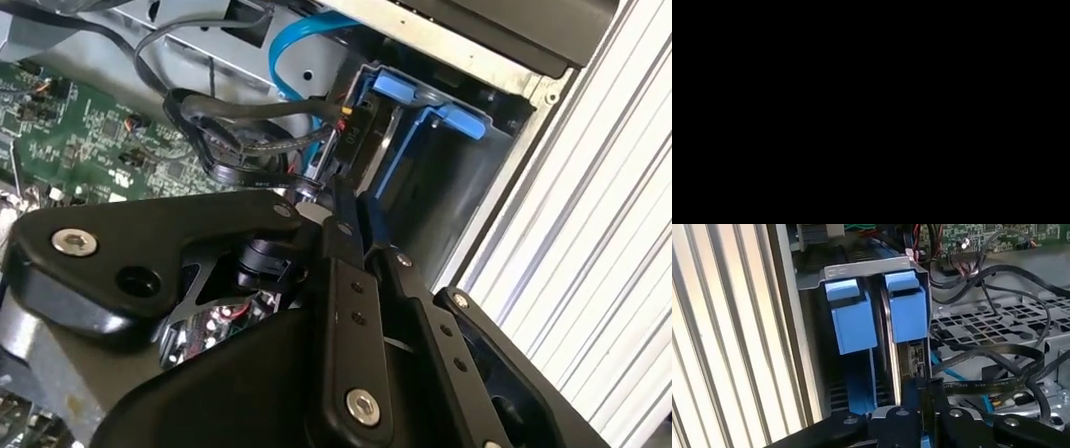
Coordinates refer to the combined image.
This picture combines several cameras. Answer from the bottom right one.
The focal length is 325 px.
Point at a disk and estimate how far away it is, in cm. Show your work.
Pixel: (909, 311)
Edges: (903, 271), (915, 339)
Span in pixels = sqrt((915 - 903)^2 + (339 - 271)^2) = 69 px
Actual span: about 3.9 cm
Distance from the camera = focal length * actual span / span in pixels = 325 * 3.9 / 69 = 18.4 cm
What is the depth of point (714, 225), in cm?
29.1
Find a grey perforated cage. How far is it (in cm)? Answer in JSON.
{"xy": [994, 327], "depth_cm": 30.1}
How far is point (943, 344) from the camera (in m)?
0.28
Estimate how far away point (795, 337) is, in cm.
15.6
